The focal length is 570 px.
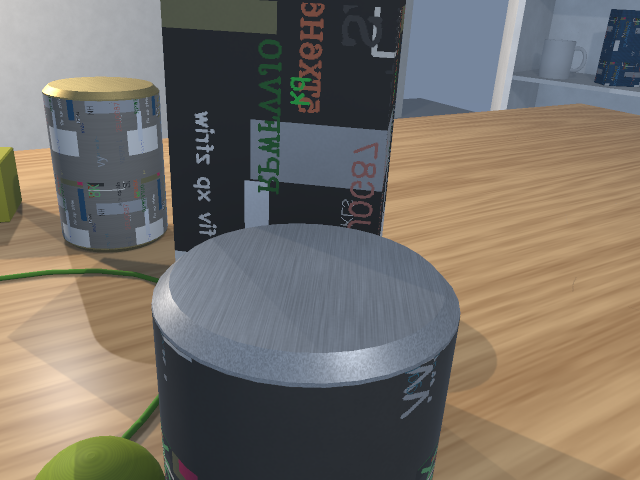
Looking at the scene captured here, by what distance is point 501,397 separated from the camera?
10.67 inches

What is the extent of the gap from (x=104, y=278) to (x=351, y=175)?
243 millimetres

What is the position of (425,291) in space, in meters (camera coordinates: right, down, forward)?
(0.025, 0.012, 0.133)

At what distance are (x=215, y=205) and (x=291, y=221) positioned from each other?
25mm

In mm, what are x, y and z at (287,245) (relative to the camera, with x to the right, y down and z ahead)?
(-9, 1, 153)

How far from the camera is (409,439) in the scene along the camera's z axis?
0.122m

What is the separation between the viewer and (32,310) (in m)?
0.321

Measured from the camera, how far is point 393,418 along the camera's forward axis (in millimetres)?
115

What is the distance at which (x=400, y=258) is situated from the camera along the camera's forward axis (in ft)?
0.489

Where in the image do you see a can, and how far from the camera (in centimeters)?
(107, 161), 36.6 centimeters

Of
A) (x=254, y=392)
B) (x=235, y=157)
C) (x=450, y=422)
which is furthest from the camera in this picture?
(x=450, y=422)

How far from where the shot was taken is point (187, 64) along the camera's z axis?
0.166m

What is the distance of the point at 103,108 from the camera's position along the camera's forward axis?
35.3 centimetres

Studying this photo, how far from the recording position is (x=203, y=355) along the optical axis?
0.365 feet

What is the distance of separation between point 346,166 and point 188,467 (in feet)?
0.305

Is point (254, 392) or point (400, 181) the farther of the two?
point (400, 181)

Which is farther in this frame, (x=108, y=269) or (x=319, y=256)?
(x=108, y=269)

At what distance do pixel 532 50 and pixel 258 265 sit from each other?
185.8 centimetres
